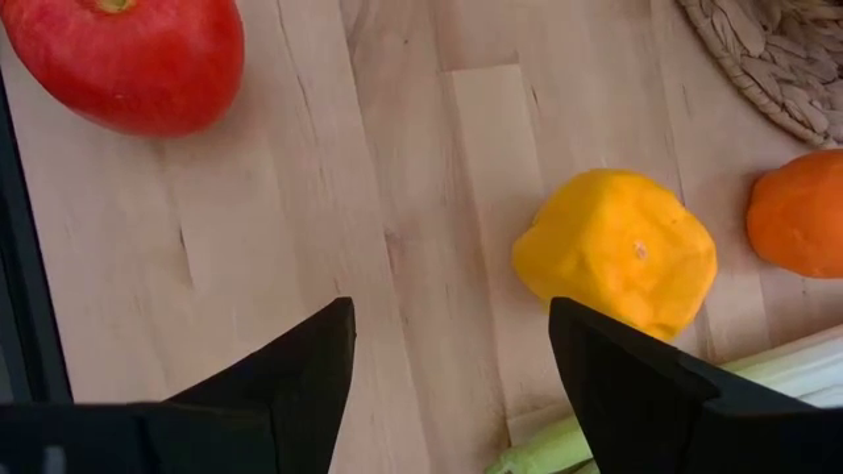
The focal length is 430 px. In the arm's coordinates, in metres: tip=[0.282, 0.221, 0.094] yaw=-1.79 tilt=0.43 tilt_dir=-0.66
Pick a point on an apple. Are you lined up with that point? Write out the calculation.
Apple: pixel (136, 59)
Spot straight below the gripper: (399, 282)
Gap right in the image ≈ -0.097 m
Gap up in the image ≈ 0.079 m
Image right, in the arm's axes = (cos(yaw), sin(yaw)) = (cos(-1.79), sin(-1.79)) = (-0.217, -0.976)
Image up, in the arm's axes = (-sin(yaw), cos(yaw)) = (0.976, -0.217)
Move = gap right × image right + gap up × image up = -0.097 × (-0.217, -0.976) + 0.079 × (0.976, -0.217) = (0.098, 0.078) m
New position = tip + move = (0.282, 0.221) + (0.098, 0.078) = (0.380, 0.299) m
Distance to move = √(0.098² + 0.078²) = 0.125 m
Lined up (within 0.02 m)? 0.125 ≥ 0.02, so no
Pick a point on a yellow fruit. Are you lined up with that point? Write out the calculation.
Yellow fruit: pixel (615, 250)
Spot straight below the gripper: (399, 282)
Gap right in the image ≈ 0.073 m
Gap up in the image ≈ 0.016 m
Image right, in the arm's axes = (cos(yaw), sin(yaw)) = (cos(-1.79), sin(-1.79)) = (-0.217, -0.976)
Image up, in the arm's axes = (-sin(yaw), cos(yaw)) = (0.976, -0.217)
Move = gap right × image right + gap up × image up = 0.073 × (-0.217, -0.976) + 0.016 × (0.976, -0.217) = (0.000, -0.075) m
New position = tip + move = (0.282, 0.221) + (0.000, -0.075) = (0.282, 0.146) m
Distance to move = √(0.000² + (-0.075)²) = 0.075 m
Lined up (within 0.02 m)? 0.075 ≥ 0.02, so no
